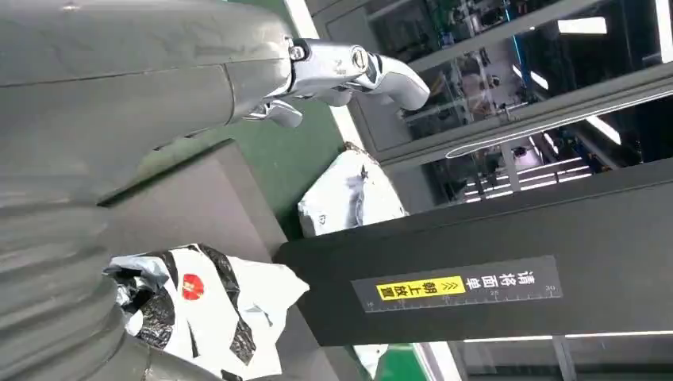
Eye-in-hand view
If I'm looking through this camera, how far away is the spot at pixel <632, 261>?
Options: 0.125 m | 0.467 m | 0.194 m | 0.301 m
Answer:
0.301 m
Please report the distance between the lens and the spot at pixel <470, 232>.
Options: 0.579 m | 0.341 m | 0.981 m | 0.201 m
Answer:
0.341 m
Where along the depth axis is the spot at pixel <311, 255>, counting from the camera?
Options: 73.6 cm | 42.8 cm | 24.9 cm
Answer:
42.8 cm
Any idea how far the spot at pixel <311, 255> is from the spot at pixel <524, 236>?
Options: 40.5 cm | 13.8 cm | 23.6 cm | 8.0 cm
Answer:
23.6 cm
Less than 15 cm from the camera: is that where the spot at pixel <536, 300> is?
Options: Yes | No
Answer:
No
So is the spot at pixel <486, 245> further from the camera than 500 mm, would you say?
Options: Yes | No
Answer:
No
